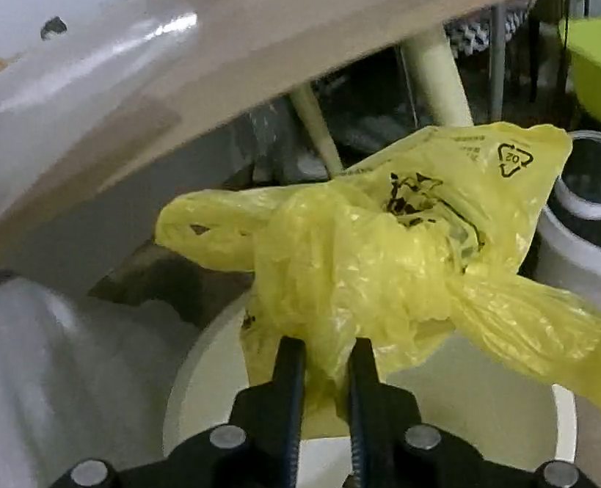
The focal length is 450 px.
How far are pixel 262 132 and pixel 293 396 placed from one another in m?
1.03

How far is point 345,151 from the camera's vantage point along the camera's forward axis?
1311 mm

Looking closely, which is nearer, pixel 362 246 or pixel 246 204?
pixel 362 246

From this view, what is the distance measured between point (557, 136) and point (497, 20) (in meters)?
0.68

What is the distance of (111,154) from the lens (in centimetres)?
20.9

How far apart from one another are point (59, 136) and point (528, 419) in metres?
0.27

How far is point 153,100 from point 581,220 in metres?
0.60

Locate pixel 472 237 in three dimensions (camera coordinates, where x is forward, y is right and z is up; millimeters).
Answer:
(126, 51, 2)

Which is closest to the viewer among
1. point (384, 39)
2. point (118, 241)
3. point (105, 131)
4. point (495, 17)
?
point (105, 131)

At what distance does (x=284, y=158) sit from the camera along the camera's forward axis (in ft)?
3.75

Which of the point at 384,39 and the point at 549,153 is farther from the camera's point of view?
the point at 384,39

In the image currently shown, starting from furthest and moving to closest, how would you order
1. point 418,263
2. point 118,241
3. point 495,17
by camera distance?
point 118,241
point 495,17
point 418,263

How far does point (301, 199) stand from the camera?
134mm

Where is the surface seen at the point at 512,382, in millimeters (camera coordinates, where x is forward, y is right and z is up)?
(245, 129, -87)

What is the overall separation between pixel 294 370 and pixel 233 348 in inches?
7.63

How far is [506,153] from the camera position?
0.14 metres

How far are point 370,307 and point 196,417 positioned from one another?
0.19 m

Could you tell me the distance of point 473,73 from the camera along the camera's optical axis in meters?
1.18

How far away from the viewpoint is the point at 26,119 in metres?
0.12

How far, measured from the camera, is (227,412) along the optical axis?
0.916 feet

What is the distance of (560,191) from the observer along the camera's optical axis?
0.60m

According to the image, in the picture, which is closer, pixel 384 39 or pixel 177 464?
pixel 177 464

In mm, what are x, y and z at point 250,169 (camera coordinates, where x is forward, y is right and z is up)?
(1336, -151, 222)
